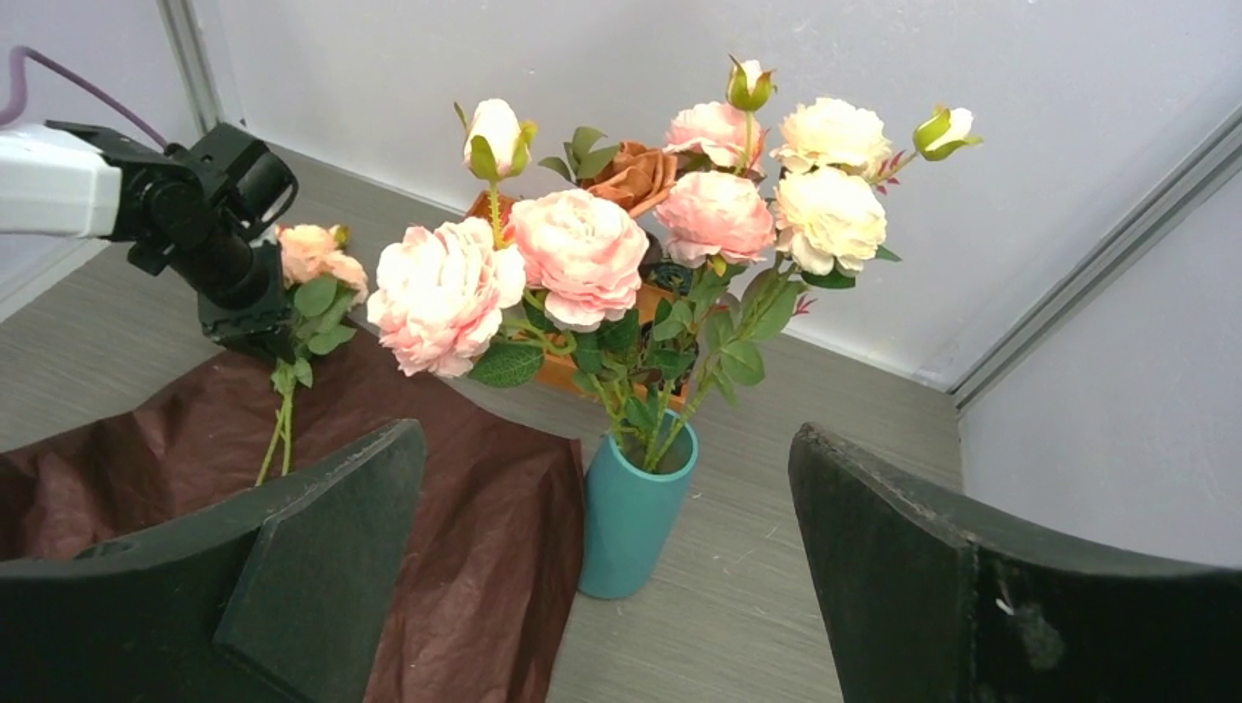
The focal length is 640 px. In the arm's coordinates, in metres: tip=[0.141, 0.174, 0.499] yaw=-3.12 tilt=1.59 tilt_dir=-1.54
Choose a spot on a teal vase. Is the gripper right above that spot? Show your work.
Teal vase: pixel (636, 498)
Where the gripper would land: below the image
Error right in the image: about 0.076 m
Error up in the image: about 0.152 m
Image right, in the arm's axes = (cos(yaw), sin(yaw)) = (cos(-3.12), sin(-3.12)) = (-1.000, -0.022)
Image up, in the arm's axes = (-sin(yaw), cos(yaw)) = (0.022, -1.000)
Move = error right * image right + error up * image up = 0.076 * (-1.000, -0.022) + 0.152 * (0.022, -1.000) = (-0.073, -0.154) m
Goal = tip + move = (0.141, 0.174) + (-0.073, -0.154) = (0.068, 0.020) m
Length of the move = sqrt((-0.073)^2 + (-0.154)^2) = 0.170 m
Lined up (within 0.02 m)? 0.170 >= 0.02, so no
